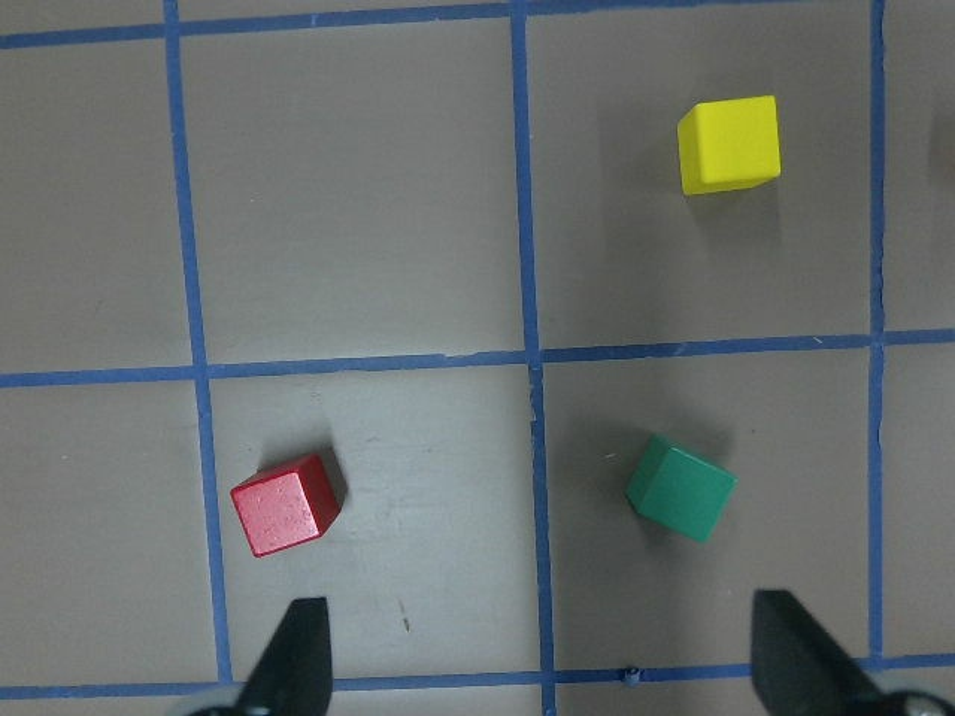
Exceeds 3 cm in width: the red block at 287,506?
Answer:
Yes.
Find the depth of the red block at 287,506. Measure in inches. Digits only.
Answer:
17.5
